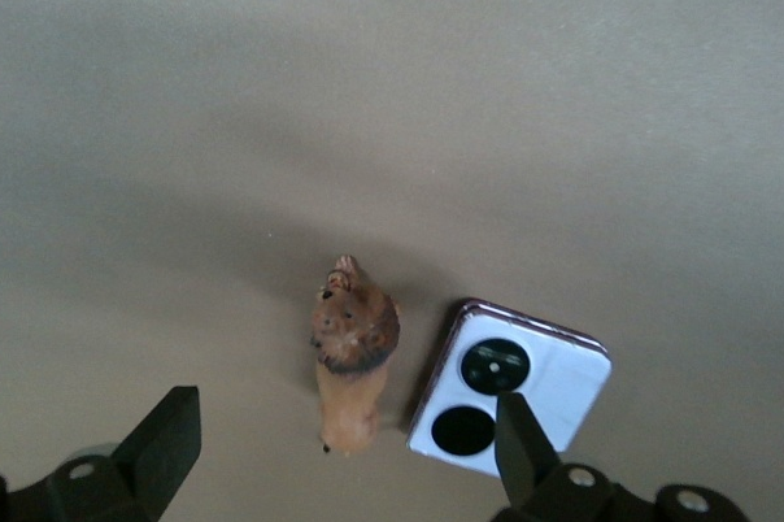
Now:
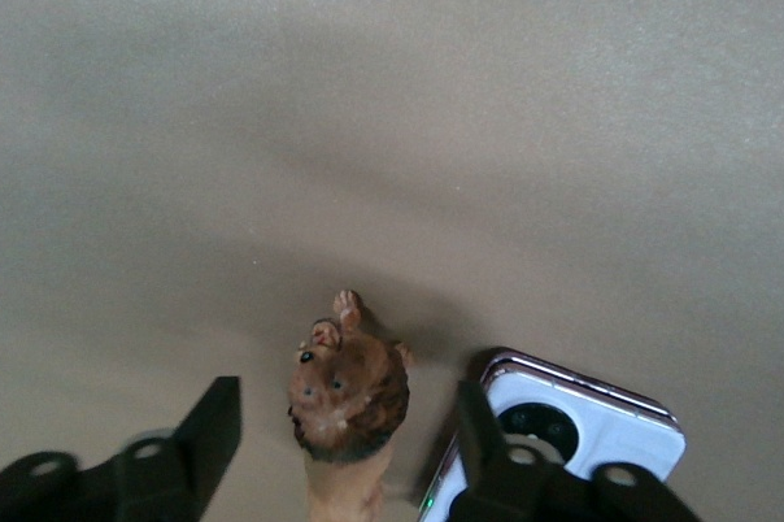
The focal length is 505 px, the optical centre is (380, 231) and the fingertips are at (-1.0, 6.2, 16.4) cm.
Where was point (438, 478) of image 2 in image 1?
[421, 405]
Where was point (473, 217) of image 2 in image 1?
[445, 194]
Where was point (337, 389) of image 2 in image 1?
[349, 318]
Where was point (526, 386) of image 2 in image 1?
[489, 325]
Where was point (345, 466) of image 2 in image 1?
[353, 382]
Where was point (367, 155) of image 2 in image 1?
[360, 146]
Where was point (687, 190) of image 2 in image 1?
[607, 170]
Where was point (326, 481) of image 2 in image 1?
[337, 397]
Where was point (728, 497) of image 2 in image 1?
[645, 408]
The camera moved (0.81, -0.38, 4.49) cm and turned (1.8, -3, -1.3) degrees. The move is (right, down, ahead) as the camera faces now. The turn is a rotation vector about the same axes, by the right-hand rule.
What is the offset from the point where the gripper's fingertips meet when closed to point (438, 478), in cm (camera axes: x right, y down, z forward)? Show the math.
Match in image 1: (421, 405)
Lens distortion: small
With the camera's turn undone = (421, 405) rotated by (-1.8, 3, 1.3) degrees = (444, 425)
Parallax in y = 425 - 478 = -53 px
Pixels from centre = 425 - 231 = 194 px
Depth = (focal length × move down - pixels from centre × move ahead) / parallax = (505 × (-0.38) - 194 × 4.49) / (-53) = (-191.9 - 871.06) / (-53) = -1062.96 / (-53) = 20.1 cm
Right of the camera = (x - centre x) × depth / focal length = (438 - 380) × 20.1 / 505 = 2.3 cm
Down from the camera = (y - centre y) × depth / focal length = (478 - 231) × 20.1 / 505 = 9.8 cm
Offset = (right, down, depth) - fingertips = (2.3, 9.8, 20.1) - (-1.0, 6.2, 16.4) = (3.3, 3.6, 3.7) cm
Between the fingers? no
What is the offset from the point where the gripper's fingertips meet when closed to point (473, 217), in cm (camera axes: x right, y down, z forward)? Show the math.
Match in image 1: (445, 194)
Lens distortion: small
With the camera's turn undone = (445, 194) rotated by (-1.8, 3, 1.3) degrees = (473, 211)
Parallax in y = 211 - 217 = -6 px, too small to triangulate
Depth ≈ 17.4 cm
Right of the camera = (x - centre x) × depth / focal length = (473 - 380) × 17.4 / 505 = 3.2 cm
Down from the camera = (y - centre y) × depth / focal length = (217 - 231) × 17.4 / 505 = -0.5 cm
Offset = (right, down, depth) - fingertips = (3.2, -0.5, 17.4) - (-1.0, 6.2, 16.4) = (4.2, -6.7, 1.0) cm
Between the fingers? no
